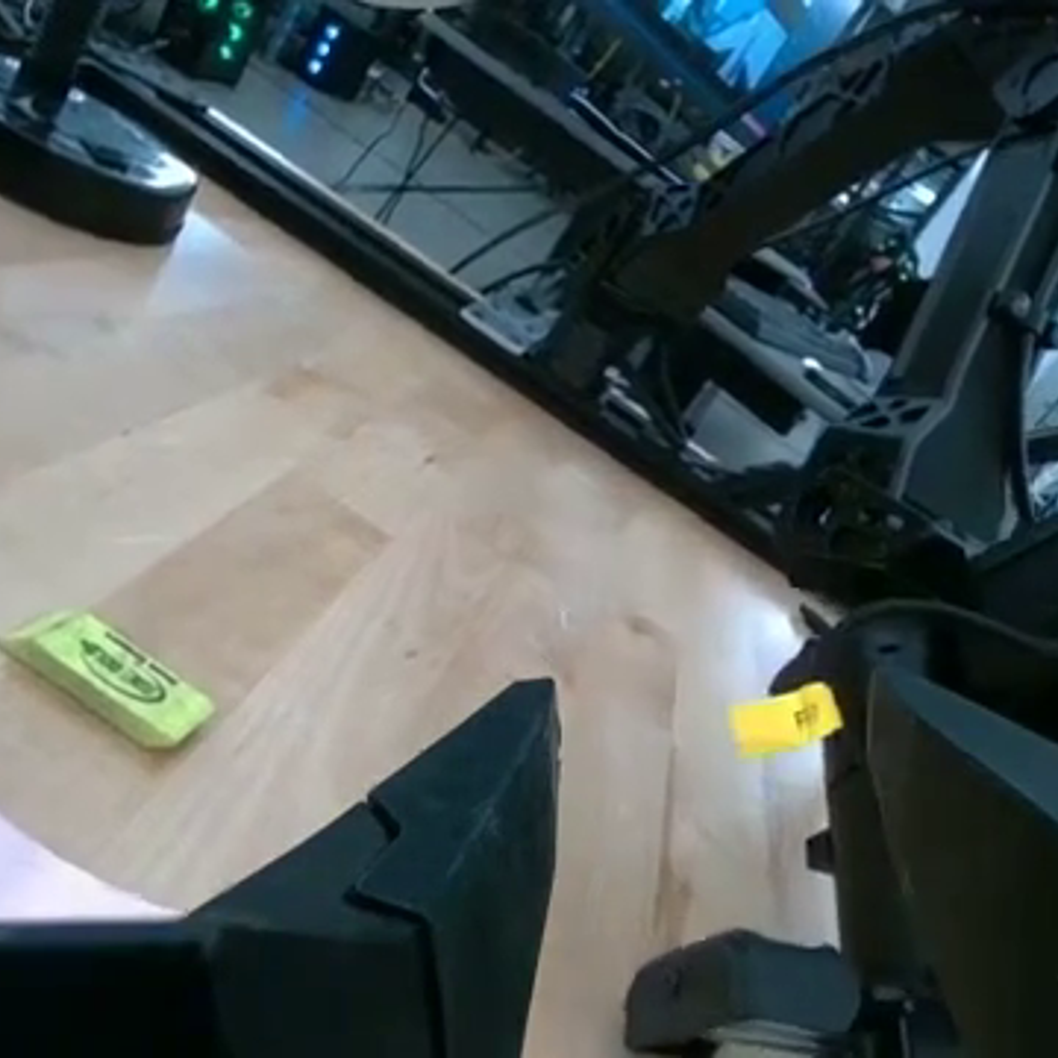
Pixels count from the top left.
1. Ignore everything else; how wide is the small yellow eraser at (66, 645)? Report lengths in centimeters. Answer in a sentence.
The real width of the small yellow eraser at (66, 645) is roughly 2.0cm.
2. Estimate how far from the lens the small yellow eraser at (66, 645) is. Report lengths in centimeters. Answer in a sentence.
The depth of the small yellow eraser at (66, 645) is 23.4cm.
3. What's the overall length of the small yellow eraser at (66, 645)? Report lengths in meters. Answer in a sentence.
The object referred to as the small yellow eraser at (66, 645) is roughly 0.047m long.
